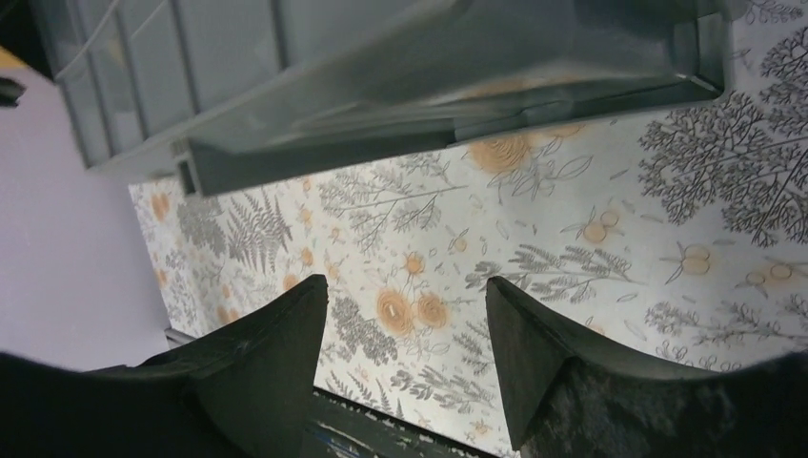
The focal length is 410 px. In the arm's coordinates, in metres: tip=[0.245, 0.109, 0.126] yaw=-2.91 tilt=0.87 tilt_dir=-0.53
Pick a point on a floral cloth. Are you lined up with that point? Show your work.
Floral cloth: at (635, 215)
Going straight down, the gripper lands at: (545, 213)
Error right in the image ≈ 0.046 m
Error up in the image ≈ 0.007 m
Image right, in the arm's axes = (cos(yaw), sin(yaw)) = (cos(-2.91), sin(-2.91)) = (-0.973, -0.230)
Image up, in the arm's axes = (-sin(yaw), cos(yaw)) = (0.230, -0.973)
Move = error right × image right + error up × image up = 0.046 × (-0.973, -0.230) + 0.007 × (0.230, -0.973) = (-0.043, -0.017) m
New position = tip + move = (0.245, 0.109) + (-0.043, -0.017) = (0.202, 0.092) m
Length of the move = √((-0.043)² + (-0.017)²) = 0.046 m
Lined up (within 0.02 m)? 0.046 ≥ 0.02, so no
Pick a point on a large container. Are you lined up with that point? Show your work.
Large container: at (236, 94)
Going straight down, the gripper lands at: (545, 213)
Error right in the image ≈ -0.025 m
Error up in the image ≈ 0.065 m
Image right, in the arm's axes = (cos(yaw), sin(yaw)) = (cos(-2.91), sin(-2.91)) = (-0.973, -0.230)
Image up, in the arm's axes = (-sin(yaw), cos(yaw)) = (0.230, -0.973)
Move = error right × image right + error up × image up = -0.025 × (-0.973, -0.230) + 0.065 × (0.230, -0.973) = (0.039, -0.057) m
New position = tip + move = (0.245, 0.109) + (0.039, -0.057) = (0.284, 0.052) m
Length of the move = √(0.039² + (-0.057)²) = 0.069 m
Lined up (within 0.02 m)? 0.069 ≥ 0.02, so no
